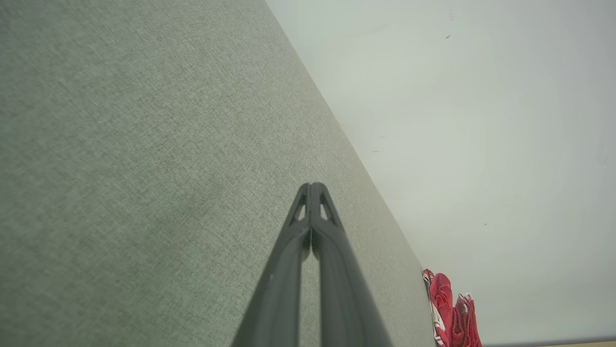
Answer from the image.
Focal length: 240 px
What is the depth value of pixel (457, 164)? 63.6 centimetres
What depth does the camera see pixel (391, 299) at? 34.0 centimetres
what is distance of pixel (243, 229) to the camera 16.8 centimetres
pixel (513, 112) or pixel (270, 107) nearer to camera pixel (270, 107)
